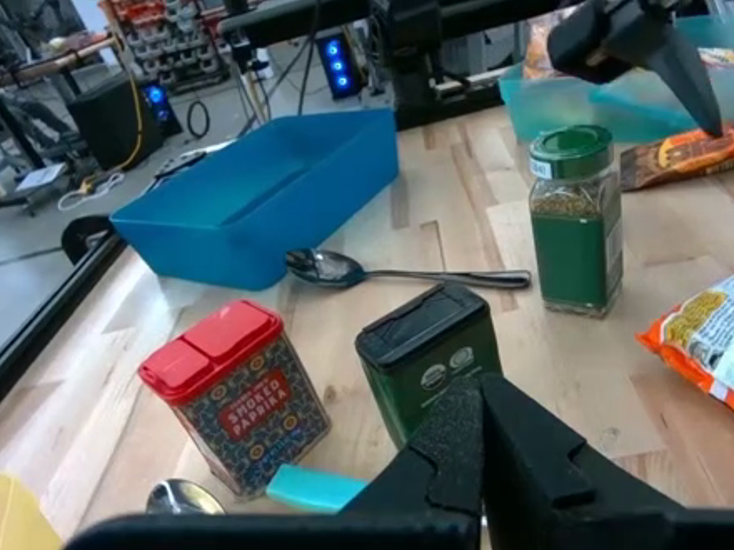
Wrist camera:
Where, left or right, would the red tin located at (234, 399) be in a left-right mirrored copy of the picture?
right
If this image were projected onto a see-through screen, is the red tin located at (234, 399) on the left or right for viewers behind the screen?
right
